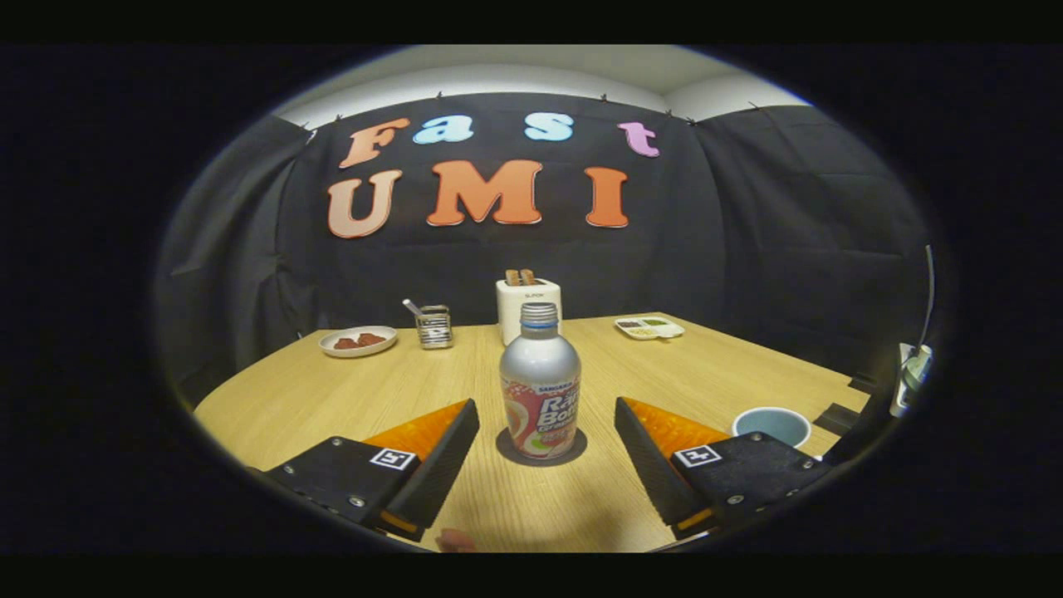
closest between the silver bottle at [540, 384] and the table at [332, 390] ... silver bottle
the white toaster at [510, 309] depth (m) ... 0.520
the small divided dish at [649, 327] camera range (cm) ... 60.0
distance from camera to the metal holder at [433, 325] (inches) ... 20.2
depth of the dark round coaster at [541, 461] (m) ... 0.214
